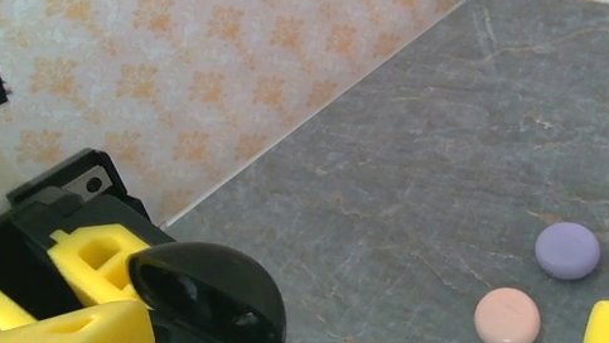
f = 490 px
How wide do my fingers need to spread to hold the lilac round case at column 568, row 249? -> 0.048m
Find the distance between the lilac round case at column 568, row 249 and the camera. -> 0.393m
